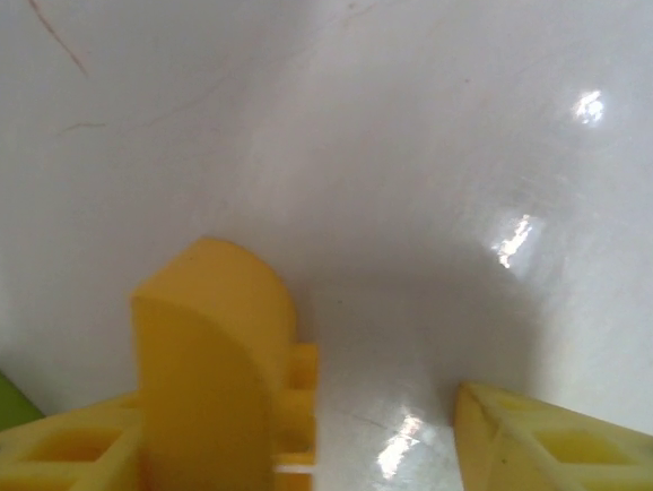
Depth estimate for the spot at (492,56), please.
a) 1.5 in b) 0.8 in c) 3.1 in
c)
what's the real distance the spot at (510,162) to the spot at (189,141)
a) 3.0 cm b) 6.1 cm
b)
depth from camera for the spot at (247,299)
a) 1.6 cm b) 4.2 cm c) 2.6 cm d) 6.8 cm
d)
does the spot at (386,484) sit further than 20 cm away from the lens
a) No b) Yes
a)
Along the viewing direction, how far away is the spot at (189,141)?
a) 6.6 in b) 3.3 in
b)
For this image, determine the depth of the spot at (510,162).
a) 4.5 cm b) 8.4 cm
b)
